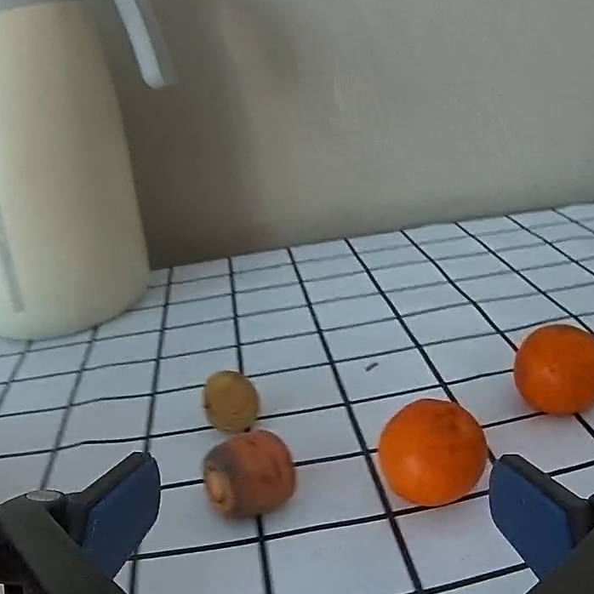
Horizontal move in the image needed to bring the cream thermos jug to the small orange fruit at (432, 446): right.
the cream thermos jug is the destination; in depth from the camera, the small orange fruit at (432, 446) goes farther
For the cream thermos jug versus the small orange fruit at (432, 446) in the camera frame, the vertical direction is up.
